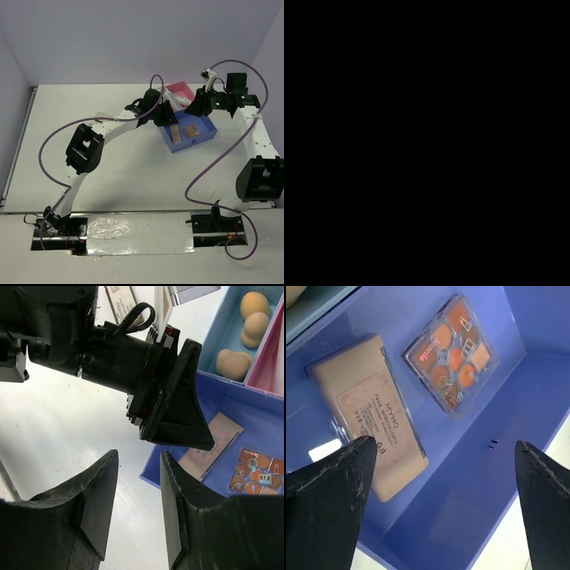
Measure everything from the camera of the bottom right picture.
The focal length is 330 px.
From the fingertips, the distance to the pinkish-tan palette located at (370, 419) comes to 70 millimetres.
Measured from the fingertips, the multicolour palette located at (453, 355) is 113 millimetres away.
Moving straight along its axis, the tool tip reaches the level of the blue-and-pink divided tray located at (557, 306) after 148 millimetres.
